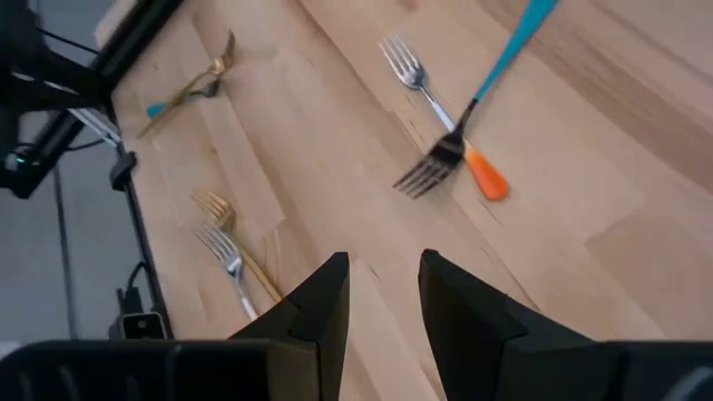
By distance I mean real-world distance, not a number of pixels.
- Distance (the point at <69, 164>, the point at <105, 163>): 121 millimeters
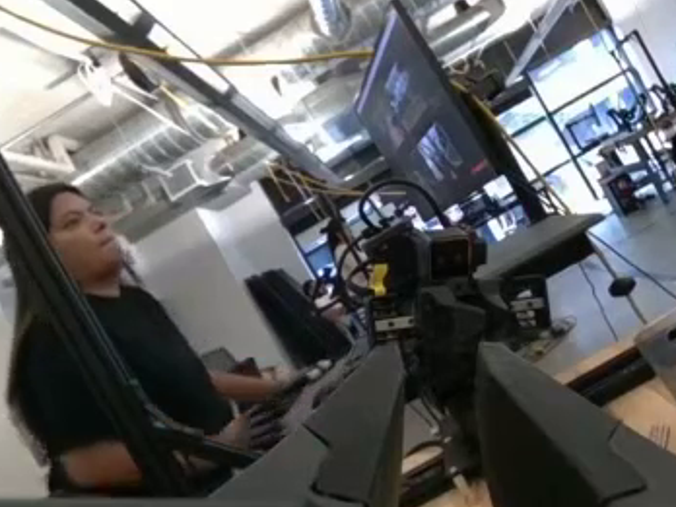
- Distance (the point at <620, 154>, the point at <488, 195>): 4317 millimeters
